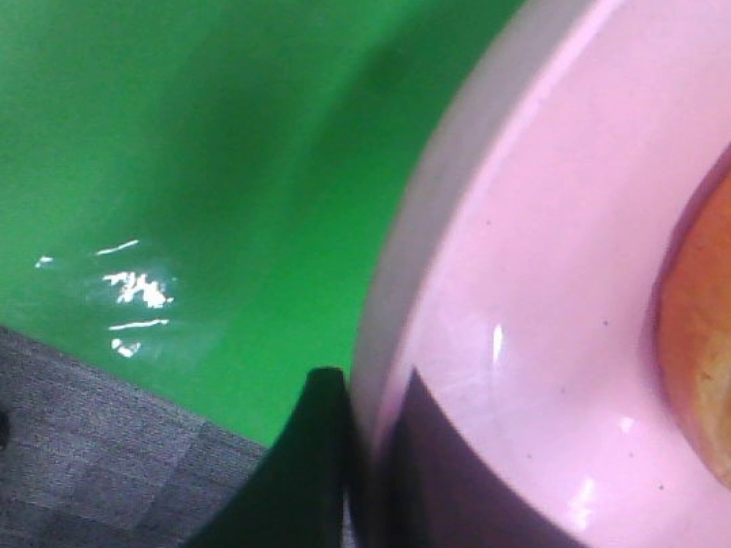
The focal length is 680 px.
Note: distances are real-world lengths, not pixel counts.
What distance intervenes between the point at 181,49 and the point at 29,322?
0.283ft

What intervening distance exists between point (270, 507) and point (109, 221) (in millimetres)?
133

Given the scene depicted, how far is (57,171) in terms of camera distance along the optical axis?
177 mm

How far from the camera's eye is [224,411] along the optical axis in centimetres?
22.6

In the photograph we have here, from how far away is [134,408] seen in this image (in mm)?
1031

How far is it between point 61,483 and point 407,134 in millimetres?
985

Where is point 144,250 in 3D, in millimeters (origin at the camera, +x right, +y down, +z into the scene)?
(-64, -7, 195)

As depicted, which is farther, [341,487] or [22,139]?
[22,139]

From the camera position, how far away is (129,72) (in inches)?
6.93

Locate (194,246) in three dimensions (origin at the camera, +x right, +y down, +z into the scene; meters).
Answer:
(-0.051, -0.008, 0.201)

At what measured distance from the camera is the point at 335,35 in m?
0.198

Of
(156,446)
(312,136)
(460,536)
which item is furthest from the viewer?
(156,446)

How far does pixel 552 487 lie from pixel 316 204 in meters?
0.111

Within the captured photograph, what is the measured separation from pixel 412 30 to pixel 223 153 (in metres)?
0.071

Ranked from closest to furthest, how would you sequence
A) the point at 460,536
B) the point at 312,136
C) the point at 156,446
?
1. the point at 460,536
2. the point at 312,136
3. the point at 156,446

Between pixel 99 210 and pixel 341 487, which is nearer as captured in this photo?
pixel 341 487

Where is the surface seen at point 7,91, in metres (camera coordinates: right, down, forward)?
(-0.089, -0.045, 0.165)

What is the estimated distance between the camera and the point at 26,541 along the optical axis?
3.361 ft

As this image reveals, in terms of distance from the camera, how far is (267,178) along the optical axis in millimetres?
205

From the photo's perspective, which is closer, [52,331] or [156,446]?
[52,331]

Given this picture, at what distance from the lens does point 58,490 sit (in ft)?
3.345

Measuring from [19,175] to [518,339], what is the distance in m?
0.132

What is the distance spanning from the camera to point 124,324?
0.200 meters
